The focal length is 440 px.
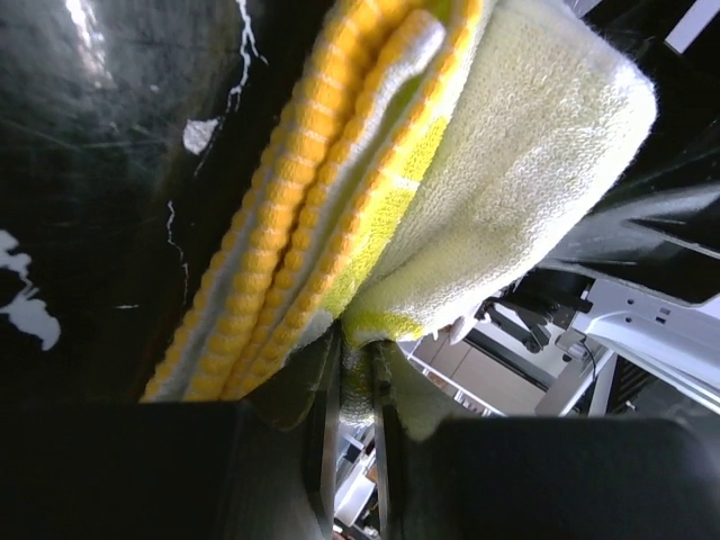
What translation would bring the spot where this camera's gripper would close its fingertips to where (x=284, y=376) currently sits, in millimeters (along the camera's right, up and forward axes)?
(-14, -2, -57)

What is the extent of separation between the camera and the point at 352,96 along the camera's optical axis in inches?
3.06

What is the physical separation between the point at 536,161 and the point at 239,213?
0.06 metres

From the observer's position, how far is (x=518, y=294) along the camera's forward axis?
482mm

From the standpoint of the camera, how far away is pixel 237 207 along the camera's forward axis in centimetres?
8.2

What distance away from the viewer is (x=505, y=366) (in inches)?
163.39

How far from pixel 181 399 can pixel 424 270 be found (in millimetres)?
63

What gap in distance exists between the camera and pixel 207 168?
0.226 ft

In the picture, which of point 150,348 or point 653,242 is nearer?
point 150,348

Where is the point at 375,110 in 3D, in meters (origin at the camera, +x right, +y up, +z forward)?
(0.002, 0.029, 0.078)

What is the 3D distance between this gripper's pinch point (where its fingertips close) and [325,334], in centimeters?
3.1

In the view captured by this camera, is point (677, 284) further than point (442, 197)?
Yes

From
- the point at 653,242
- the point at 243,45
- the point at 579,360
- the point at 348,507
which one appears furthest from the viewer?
the point at 579,360

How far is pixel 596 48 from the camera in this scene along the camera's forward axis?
79 mm

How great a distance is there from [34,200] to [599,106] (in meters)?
0.09

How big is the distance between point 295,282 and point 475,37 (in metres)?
0.06

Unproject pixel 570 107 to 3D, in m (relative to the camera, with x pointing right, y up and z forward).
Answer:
(0.040, 0.032, 0.084)

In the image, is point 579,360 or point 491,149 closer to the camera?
point 491,149

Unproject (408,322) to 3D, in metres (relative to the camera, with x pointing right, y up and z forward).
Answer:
(0.012, -0.012, 0.113)

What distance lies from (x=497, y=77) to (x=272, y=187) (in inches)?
1.89

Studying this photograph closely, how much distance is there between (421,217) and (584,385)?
117.8 cm

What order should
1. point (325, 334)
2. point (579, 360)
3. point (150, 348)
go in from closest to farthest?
point (150, 348) → point (325, 334) → point (579, 360)

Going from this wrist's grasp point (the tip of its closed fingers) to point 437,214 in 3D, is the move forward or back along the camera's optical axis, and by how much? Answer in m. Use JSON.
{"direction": "back", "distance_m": 0.048}

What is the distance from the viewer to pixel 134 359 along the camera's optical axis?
79 mm

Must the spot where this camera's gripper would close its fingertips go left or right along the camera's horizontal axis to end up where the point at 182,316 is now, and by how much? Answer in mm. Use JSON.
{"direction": "left", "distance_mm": 33}

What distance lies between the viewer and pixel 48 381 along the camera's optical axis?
6.4 centimetres

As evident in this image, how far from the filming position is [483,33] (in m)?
0.08
